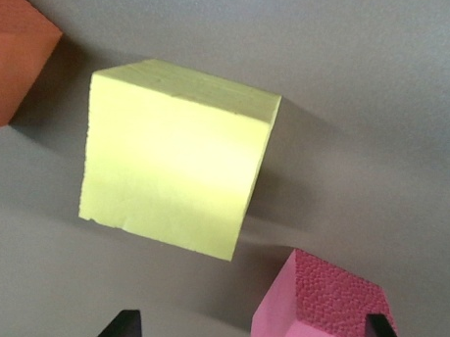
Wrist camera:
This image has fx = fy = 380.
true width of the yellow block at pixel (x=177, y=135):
6.2 cm.
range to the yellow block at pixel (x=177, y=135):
13.5 cm.
